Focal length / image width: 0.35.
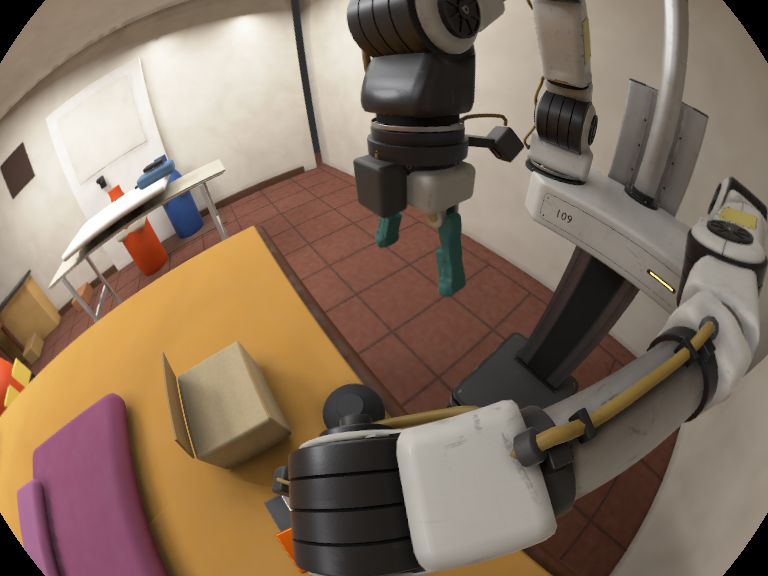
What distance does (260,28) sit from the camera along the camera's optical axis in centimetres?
176.6

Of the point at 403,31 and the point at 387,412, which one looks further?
the point at 387,412

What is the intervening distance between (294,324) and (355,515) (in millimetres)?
448

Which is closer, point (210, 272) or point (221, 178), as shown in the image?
point (210, 272)

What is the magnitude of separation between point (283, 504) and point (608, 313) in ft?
2.797

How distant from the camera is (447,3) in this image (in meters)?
0.076

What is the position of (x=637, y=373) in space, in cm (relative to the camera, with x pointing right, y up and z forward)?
(10.9, -3.7, 7.5)

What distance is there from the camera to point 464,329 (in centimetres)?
141.4

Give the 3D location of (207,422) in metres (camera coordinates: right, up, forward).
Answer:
(-0.237, -0.181, 0.274)

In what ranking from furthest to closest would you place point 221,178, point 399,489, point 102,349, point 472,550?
1. point 221,178
2. point 102,349
3. point 399,489
4. point 472,550

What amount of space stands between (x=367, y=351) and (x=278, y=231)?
150.2 centimetres

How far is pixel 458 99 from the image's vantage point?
0.411ft

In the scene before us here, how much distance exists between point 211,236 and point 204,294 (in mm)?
2318

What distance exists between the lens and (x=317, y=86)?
257.4cm

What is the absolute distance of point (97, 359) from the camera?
413 millimetres

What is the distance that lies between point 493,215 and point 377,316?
41.32 inches

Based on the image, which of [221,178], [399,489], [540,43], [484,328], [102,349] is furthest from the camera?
[221,178]

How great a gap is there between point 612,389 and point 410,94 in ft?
0.557

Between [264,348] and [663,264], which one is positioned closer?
[663,264]

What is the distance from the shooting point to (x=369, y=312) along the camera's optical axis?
60.80 inches

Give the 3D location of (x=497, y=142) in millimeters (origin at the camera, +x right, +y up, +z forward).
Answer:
(90, 115, 177)

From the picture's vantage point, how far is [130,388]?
36.9cm

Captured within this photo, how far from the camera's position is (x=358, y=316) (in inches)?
60.17
